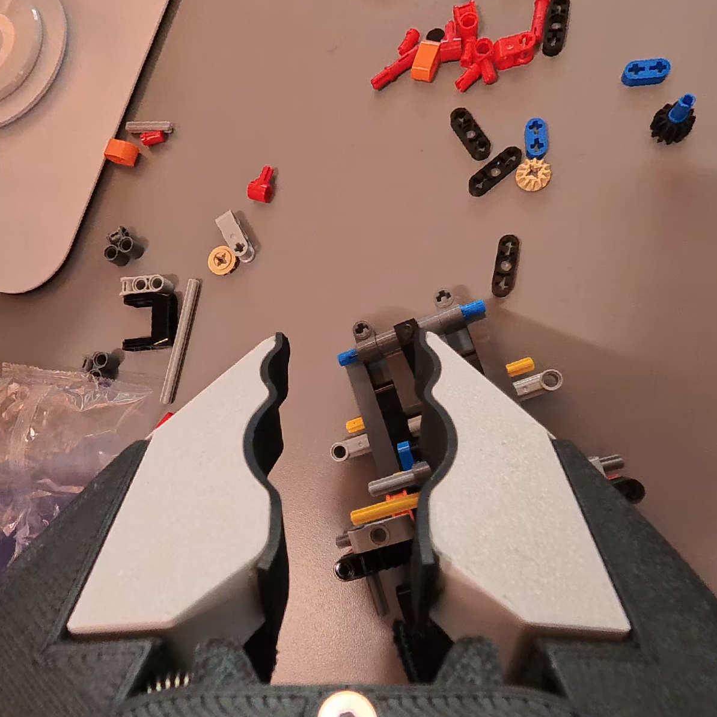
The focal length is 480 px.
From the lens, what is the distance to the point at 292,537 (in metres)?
0.187

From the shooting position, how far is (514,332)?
18.5cm

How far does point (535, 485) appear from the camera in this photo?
0.082 m

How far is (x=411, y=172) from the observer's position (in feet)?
0.675

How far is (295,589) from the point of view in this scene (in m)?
0.183

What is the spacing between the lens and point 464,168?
201 mm

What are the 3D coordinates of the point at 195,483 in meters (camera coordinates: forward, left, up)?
(0.082, 0.028, -0.022)

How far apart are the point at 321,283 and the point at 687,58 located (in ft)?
0.529

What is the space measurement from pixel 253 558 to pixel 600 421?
5.76 inches

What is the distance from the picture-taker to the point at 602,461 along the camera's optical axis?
6.35 inches

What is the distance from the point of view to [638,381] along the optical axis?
6.83 inches

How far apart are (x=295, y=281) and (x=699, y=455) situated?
16.3cm

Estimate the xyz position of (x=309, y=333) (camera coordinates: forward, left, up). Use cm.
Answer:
(20.2, 2.0, 1.0)

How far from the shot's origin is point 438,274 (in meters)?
0.195

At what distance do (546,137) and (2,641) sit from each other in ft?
0.702

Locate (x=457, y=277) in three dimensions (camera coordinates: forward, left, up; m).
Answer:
(0.194, -0.039, 0.032)
